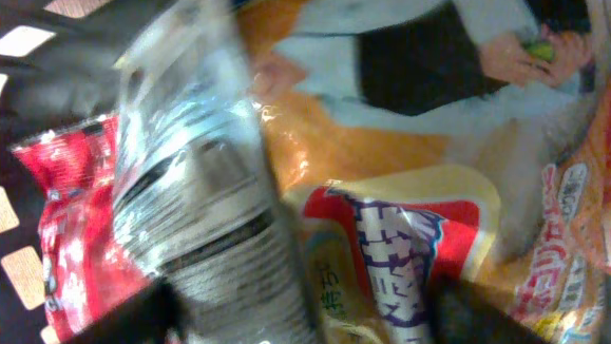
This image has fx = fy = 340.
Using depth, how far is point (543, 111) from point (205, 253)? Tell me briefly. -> Approximately 8.0 cm.
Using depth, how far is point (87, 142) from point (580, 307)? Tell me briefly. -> Approximately 17.9 cm.
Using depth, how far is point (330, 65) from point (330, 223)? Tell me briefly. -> Approximately 3.4 cm.
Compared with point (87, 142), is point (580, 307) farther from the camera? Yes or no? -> No
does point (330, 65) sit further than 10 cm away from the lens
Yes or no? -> No
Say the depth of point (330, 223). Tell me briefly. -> 7.8 cm from the camera.
